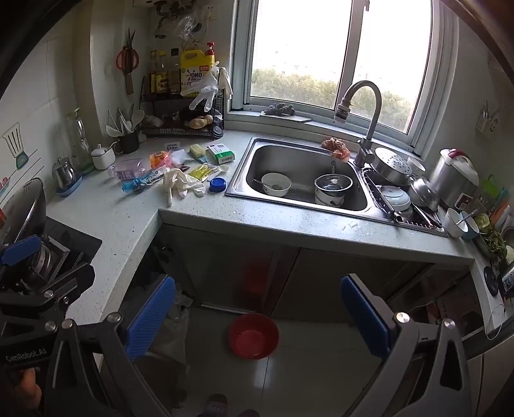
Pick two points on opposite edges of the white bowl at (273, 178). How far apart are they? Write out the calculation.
Physical size ≈ 12.2 cm
Edges: (261, 179), (289, 189)
Size in the image = √((289 - 261)² + (189 - 179)²) = 30 px
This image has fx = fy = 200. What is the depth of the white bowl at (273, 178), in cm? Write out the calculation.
Depth = focal length × physical size / size in the image = 200 × 12.2 / 30 = 81.3 cm
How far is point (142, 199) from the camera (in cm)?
46.5
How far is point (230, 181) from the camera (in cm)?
53.2
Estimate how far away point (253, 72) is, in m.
0.724
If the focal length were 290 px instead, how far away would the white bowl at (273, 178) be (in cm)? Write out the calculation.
Depth = focal length × physical size / size in the image = 290 × 12.2 / 30 = 117.9 cm
